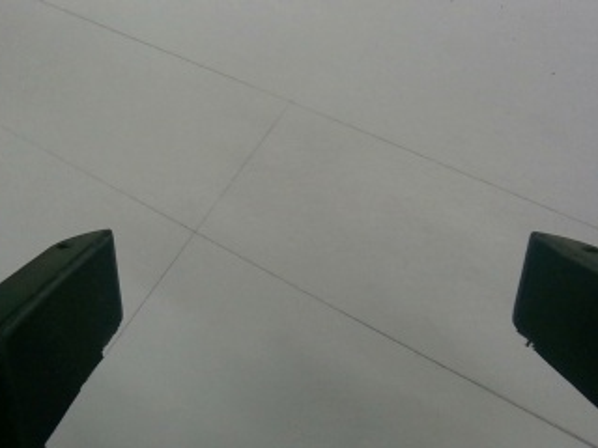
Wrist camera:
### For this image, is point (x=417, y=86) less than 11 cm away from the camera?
no

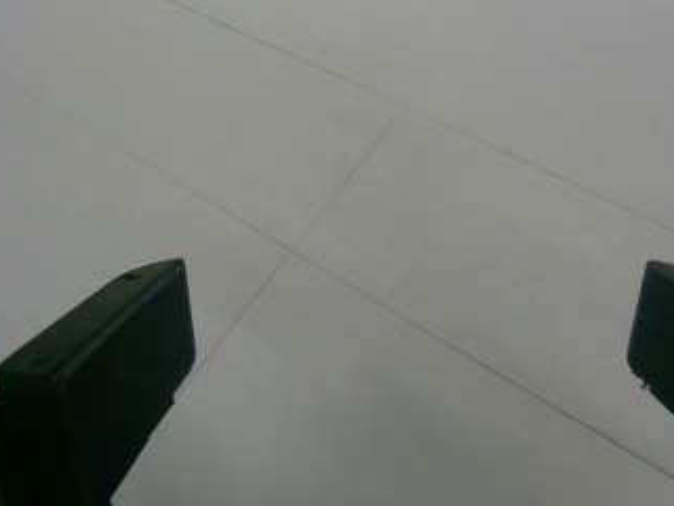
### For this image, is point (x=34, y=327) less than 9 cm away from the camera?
no

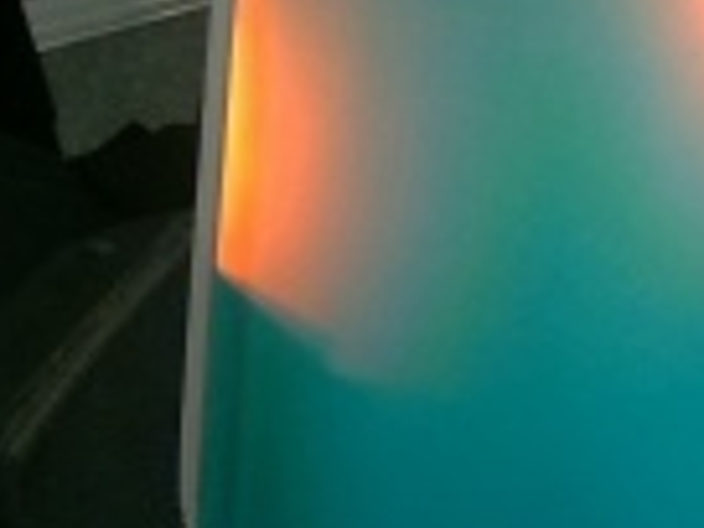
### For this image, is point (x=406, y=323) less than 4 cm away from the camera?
no

